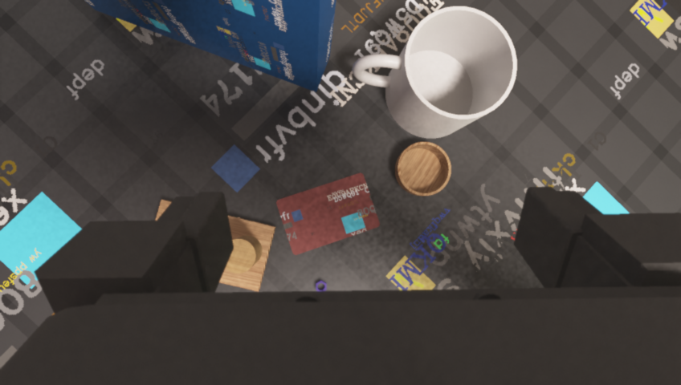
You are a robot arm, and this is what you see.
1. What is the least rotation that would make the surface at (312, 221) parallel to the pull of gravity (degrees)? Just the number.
90
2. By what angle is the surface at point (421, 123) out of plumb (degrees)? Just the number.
0
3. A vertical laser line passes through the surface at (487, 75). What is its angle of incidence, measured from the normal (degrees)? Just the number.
90
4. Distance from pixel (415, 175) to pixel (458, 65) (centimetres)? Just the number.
11.6
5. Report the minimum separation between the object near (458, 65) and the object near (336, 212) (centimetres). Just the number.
5.9
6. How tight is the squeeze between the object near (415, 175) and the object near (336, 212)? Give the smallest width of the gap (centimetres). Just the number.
2.8
